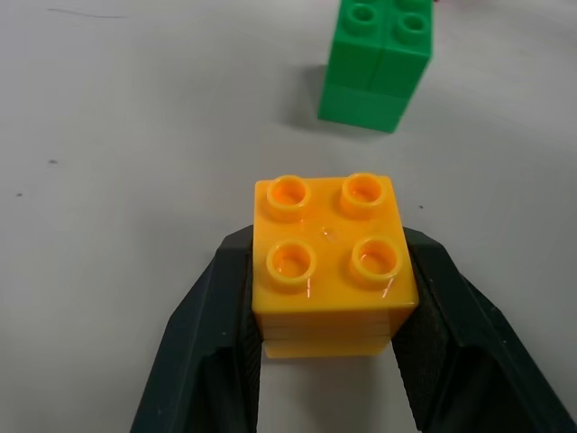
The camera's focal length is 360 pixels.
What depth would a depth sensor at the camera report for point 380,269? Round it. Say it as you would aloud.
seven centimetres
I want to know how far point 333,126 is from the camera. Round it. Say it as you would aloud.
fourteen centimetres
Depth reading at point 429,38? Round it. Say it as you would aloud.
eleven centimetres
